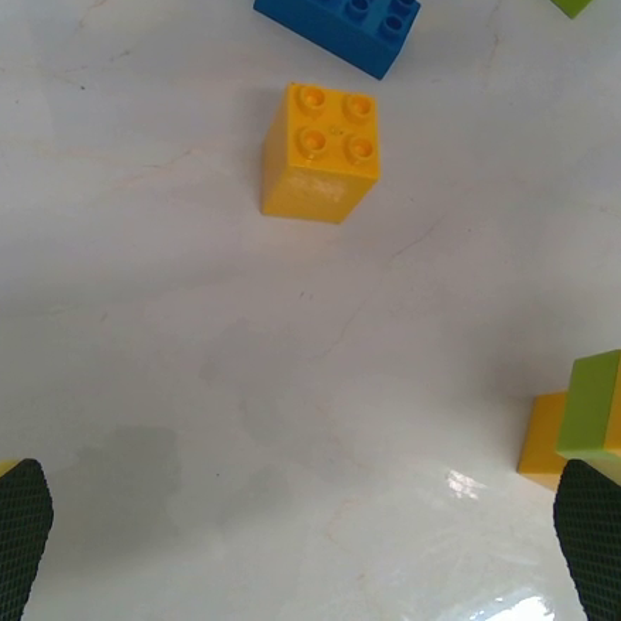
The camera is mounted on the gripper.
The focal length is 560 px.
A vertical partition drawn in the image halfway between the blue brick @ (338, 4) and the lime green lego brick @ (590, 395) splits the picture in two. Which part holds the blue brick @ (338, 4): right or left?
Left.

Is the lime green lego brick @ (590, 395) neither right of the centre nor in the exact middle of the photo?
No.

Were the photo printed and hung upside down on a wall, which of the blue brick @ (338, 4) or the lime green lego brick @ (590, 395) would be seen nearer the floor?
The blue brick.

